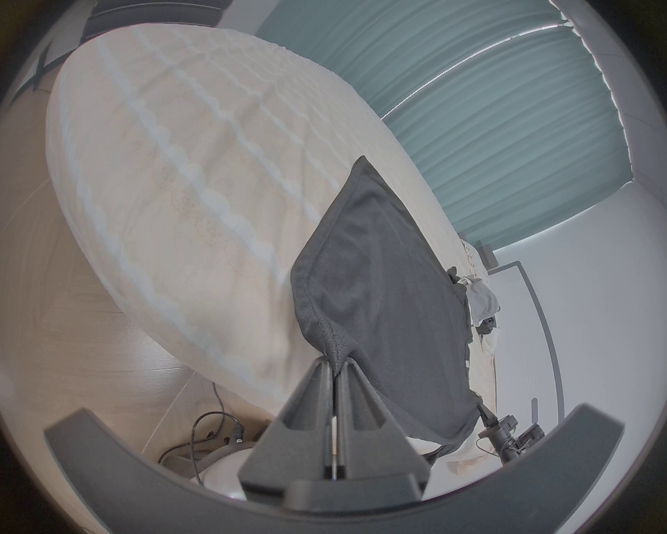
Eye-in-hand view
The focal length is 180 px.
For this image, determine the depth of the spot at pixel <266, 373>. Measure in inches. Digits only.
4.3
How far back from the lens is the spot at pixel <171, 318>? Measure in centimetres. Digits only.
8.5
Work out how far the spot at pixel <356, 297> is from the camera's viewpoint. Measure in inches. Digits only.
6.8
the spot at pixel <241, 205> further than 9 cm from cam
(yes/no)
yes
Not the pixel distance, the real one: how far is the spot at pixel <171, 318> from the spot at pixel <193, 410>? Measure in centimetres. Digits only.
45.9
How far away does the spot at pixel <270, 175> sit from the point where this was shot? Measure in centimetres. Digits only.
15.8
